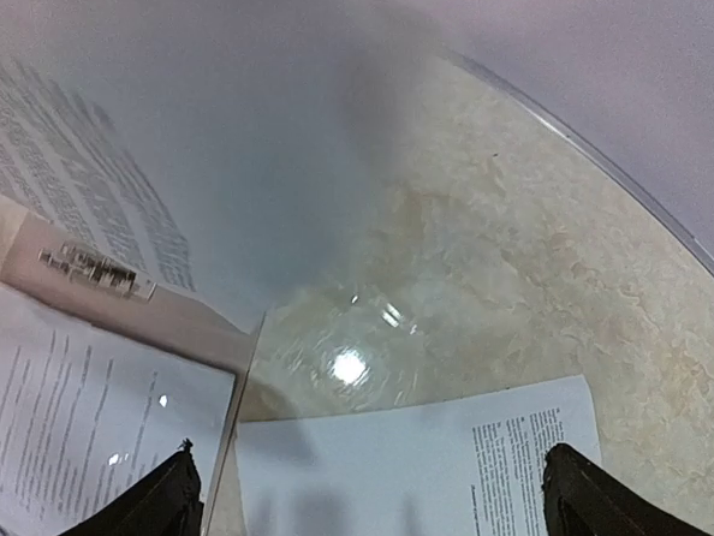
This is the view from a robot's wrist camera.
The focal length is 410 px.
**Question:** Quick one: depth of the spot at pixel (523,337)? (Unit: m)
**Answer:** ~0.336 meters

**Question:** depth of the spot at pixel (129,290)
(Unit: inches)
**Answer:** ~12.8 inches

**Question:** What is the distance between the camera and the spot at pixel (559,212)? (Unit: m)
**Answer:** ~0.391 meters

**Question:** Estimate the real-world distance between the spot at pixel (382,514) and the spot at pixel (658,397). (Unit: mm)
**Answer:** ~290 millimeters

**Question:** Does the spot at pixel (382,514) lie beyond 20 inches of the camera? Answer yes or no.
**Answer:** No

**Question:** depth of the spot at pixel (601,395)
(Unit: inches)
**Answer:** ~12.5 inches

